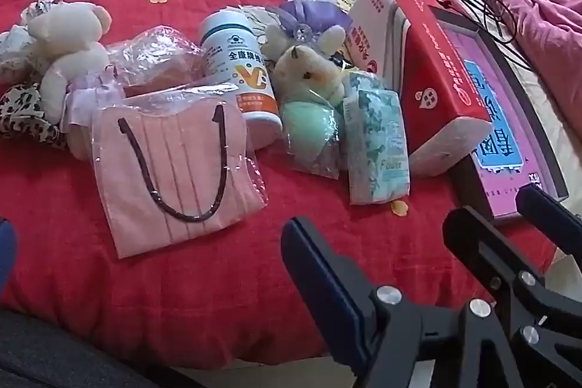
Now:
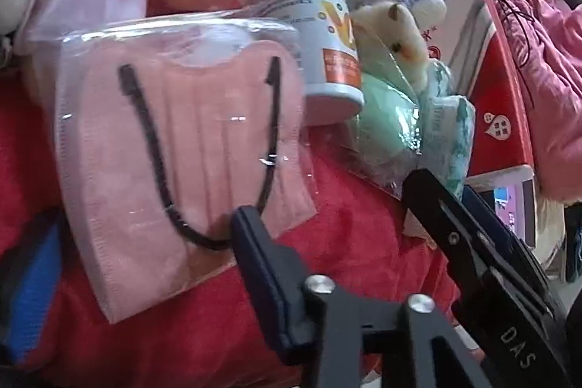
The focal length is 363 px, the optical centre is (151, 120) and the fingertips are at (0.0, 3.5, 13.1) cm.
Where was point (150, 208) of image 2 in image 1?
[137, 191]
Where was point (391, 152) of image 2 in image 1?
[318, 147]
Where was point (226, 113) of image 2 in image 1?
[185, 139]
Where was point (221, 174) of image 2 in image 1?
[185, 173]
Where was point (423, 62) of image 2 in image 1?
[333, 77]
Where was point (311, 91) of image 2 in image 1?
[243, 121]
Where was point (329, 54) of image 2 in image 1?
[242, 96]
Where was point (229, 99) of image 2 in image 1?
[185, 131]
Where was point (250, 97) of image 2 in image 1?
[200, 129]
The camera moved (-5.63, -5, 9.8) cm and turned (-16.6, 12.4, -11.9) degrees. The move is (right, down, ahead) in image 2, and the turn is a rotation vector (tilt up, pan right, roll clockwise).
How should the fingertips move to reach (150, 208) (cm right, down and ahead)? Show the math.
Same point in image 1: (137, 191)
Lens distortion: small
Without the rotation = (137, 191) rotated by (16.6, -12.4, 11.9) degrees = (53, 73)
Parallax in y = 73 - 208 = -135 px
Pixels from centre = 73 - 120 = -47 px
Depth = (focal length × move down - pixels from centre × move ahead) / parallax = (363 × (-5) - (-47) × 9.8) / (-135) = (-1815 - (-460.6)) / (-135) = -1354.4 / (-135) = 10.0 cm
Right of the camera = (x - centre x) × depth / focal length = (150 - 151) × 10.0 / 363 = 0.0 cm
Down from the camera = (y - centre y) × depth / focal length = (208 - 120) × 10.0 / 363 = 2.4 cm
Offset = (right, down, depth) - fingertips = (0.0, 2.4, 10.0) - (0.0, 3.5, 13.1) = (0.0, -1.1, -3.1) cm
Between the fingers? maybe
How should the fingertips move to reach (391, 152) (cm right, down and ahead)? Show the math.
Same point in image 1: (318, 147)
Lens distortion: too large to triangulate
Depth ≈ 15.3 cm
Right of the camera ≈ 12.1 cm
Down from the camera ≈ 1.6 cm
Offset = (right, down, depth) - fingertips = (12.1, 1.6, 15.3) - (0.0, 3.5, 13.1) = (12.1, -1.9, 2.2) cm
Between the fingers? no
